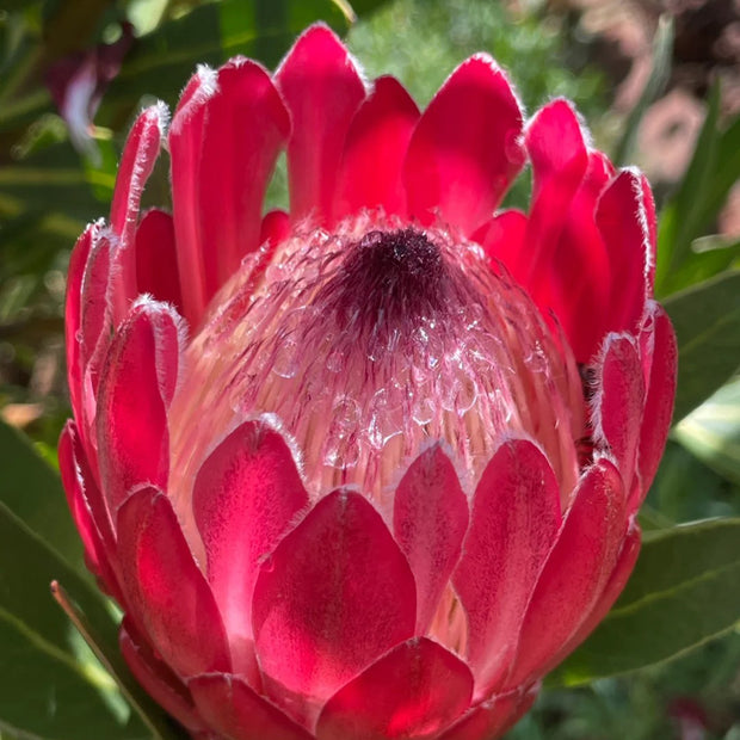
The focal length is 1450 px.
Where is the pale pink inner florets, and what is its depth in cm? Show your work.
Pixel: (375, 361)
Edge pixels: (189, 357), (572, 364)
Apparent span = √((572 - 189)² + (364 - 357)²) = 383 px
True span ≈ 4.8 cm
Depth = focal length · true span / apparent span = 1450 · 4.8 / 383 = 18.2 cm
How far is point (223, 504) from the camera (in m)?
0.15
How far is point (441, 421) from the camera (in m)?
0.18
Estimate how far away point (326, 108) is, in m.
0.19
